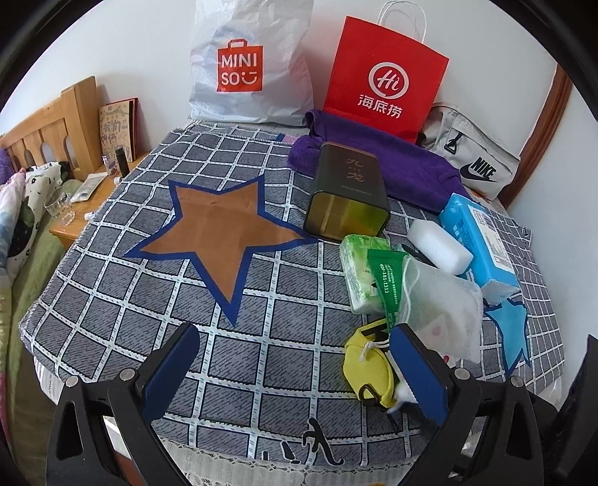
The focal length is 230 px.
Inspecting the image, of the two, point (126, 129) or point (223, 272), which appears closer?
point (223, 272)

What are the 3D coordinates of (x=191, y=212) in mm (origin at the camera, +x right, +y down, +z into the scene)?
(-116, -53, 235)

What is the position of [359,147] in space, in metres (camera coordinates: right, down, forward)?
(0.128, -0.221, 0.405)

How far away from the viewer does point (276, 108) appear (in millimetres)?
361

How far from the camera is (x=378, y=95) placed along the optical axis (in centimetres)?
36.3

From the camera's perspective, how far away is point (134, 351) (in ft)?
0.461

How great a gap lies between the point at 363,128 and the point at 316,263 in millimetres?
364

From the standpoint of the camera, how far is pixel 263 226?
244 millimetres

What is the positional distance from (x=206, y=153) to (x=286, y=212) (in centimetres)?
17.8

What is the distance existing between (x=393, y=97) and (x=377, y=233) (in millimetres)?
355

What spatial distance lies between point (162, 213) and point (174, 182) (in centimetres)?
5.8

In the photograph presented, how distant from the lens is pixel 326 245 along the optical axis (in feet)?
0.800

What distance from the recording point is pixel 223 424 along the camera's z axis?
0.127 metres

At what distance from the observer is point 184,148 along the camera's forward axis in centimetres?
30.7

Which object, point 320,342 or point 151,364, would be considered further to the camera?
point 320,342

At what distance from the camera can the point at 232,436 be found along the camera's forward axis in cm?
12.3

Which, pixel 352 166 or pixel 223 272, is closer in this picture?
pixel 223 272
